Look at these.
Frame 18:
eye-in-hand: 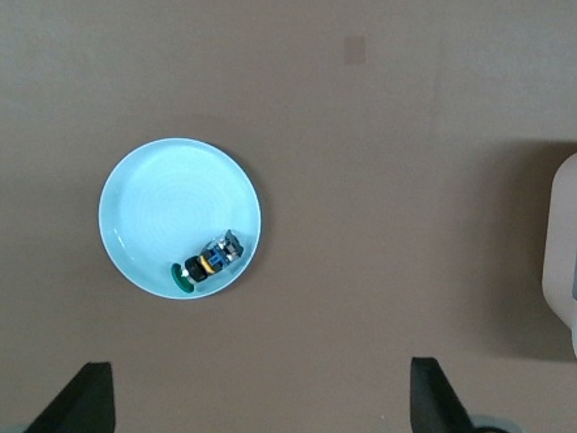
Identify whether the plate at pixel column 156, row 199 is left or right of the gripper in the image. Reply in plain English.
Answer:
The side of the gripper that the plate at pixel column 156, row 199 is on is the left.
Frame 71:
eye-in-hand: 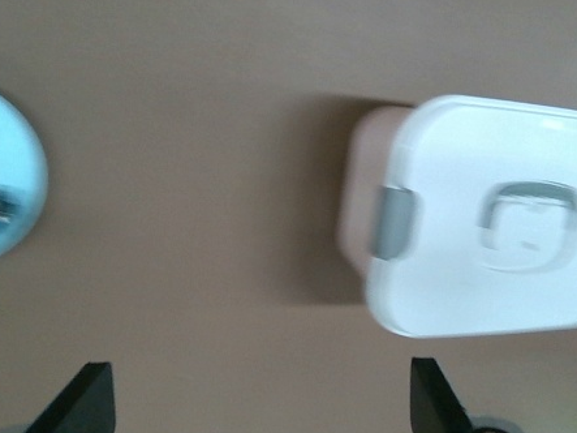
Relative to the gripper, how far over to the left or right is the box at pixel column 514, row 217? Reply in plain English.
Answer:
To line the gripper up with the box at pixel column 514, row 217, it needs to move 222 millimetres right.
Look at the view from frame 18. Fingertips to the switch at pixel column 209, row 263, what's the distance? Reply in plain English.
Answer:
Straight-line range from the fingertips to the switch at pixel column 209, row 263: 391 millimetres.
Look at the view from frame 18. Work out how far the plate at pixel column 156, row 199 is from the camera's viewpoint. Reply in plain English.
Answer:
The camera sees the plate at pixel column 156, row 199 at a depth of 580 millimetres.
